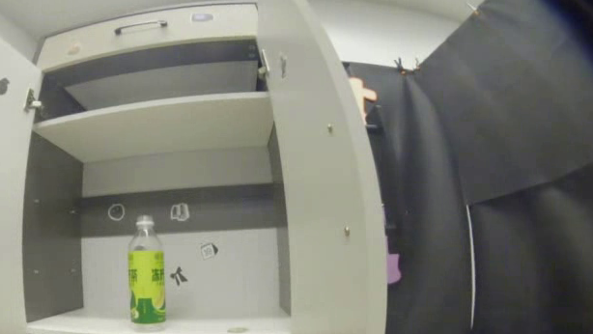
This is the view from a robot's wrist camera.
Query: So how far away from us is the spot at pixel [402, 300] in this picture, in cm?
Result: That's 94.9 cm.
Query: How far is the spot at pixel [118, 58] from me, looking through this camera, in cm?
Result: Approximately 54.3 cm.
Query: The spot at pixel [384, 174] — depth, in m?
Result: The camera is 1.107 m from the spot at pixel [384, 174].
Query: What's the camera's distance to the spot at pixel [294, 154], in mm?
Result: It's 430 mm away.
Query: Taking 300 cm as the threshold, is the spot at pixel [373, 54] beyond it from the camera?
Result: no
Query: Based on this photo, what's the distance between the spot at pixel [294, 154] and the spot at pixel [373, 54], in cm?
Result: Around 125.9 cm.
